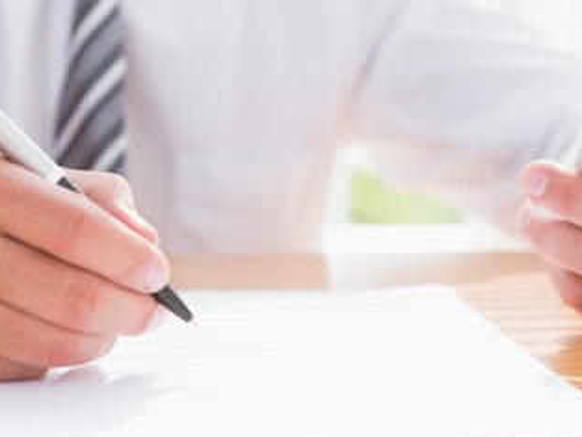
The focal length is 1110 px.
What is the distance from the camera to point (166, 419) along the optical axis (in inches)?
21.5

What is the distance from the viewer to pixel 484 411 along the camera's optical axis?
1.86 ft

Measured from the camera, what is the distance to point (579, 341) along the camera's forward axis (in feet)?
2.46

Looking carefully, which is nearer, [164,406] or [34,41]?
[164,406]

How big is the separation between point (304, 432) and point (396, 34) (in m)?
0.92

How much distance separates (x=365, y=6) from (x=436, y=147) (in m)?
0.20

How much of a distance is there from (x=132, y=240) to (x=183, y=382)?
0.29 ft

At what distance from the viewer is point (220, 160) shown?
4.40 feet

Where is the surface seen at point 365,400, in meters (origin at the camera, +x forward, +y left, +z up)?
(0.58, -0.04, -0.09)

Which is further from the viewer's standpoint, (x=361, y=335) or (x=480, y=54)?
(x=480, y=54)

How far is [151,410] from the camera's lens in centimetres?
56

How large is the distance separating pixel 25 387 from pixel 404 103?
0.89m

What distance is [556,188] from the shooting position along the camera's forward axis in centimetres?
76

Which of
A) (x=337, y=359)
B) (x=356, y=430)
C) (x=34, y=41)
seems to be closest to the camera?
(x=356, y=430)

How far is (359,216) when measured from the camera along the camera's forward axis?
388 cm

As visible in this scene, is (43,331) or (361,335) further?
(361,335)

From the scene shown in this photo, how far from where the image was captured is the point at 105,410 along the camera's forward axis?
56 centimetres

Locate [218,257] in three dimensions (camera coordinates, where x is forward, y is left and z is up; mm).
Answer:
(1058, 69, -37)

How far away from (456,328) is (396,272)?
234mm

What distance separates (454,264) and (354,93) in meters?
0.48

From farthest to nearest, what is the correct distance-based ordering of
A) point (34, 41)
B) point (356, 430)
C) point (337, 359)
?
point (34, 41), point (337, 359), point (356, 430)

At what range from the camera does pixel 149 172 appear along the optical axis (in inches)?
52.6

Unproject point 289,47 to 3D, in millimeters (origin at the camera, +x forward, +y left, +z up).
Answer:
(1374, 2, 212)
